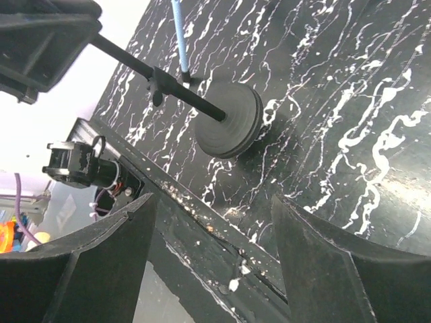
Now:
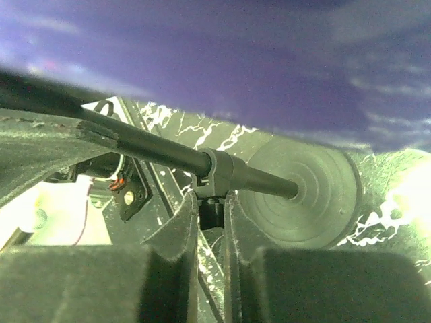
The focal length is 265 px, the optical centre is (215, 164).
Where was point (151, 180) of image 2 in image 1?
[142, 175]
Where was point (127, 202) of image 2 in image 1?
[128, 195]
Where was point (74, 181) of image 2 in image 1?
[89, 184]
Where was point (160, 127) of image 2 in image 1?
[141, 141]
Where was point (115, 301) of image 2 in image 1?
on the gripper
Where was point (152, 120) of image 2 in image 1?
[134, 139]
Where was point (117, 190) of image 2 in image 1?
[118, 193]
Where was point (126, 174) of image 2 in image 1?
[123, 178]
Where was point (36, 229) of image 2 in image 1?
hidden
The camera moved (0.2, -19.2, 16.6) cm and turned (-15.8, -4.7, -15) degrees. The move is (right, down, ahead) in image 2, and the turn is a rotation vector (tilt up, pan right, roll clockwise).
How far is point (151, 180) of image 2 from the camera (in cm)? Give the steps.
Match in image 1: (142, 175)
Lens distortion: small
Without the rotation = (142, 175) rotated by (15.8, 4.7, 15) degrees = (172, 85)
Parallax in y = 85 - 180 = -95 px
Pixels from centre = 85 - 164 = -79 px
Depth = (focal length * move down - pixels from centre * move ahead) / parallax = (265 * (-19.2) - (-79) * 16.6) / (-95) = (-5088 - (-1311.4)) / (-95) = -3776.6 / (-95) = 39.8 cm
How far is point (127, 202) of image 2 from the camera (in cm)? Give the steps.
Match in image 1: (128, 195)
Lens distortion: small
Without the rotation = (128, 195) rotated by (15.8, 4.7, 15) degrees = (155, 102)
Parallax in y = 102 - 202 = -100 px
Pixels from centre = 102 - 164 = -62 px
Depth = (focal length * move down - pixels from centre * move ahead) / parallax = (265 * (-19.2) - (-62) * 16.6) / (-100) = (-5088 - (-1029.2)) / (-100) = -4058.8 / (-100) = 40.6 cm
